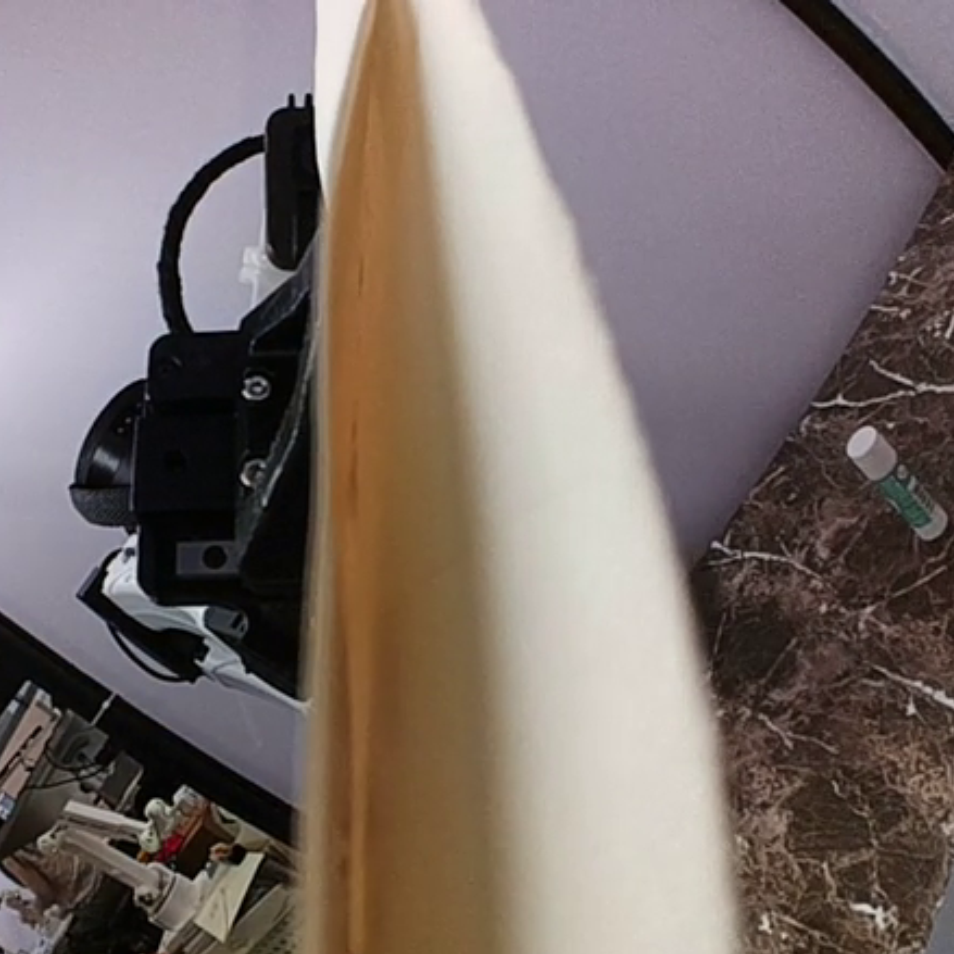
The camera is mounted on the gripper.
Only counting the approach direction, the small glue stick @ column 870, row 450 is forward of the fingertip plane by 28.4 cm.
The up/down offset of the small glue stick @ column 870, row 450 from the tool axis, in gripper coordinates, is 3.1 cm down.
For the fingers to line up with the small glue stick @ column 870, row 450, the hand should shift 28.8 cm to the right.
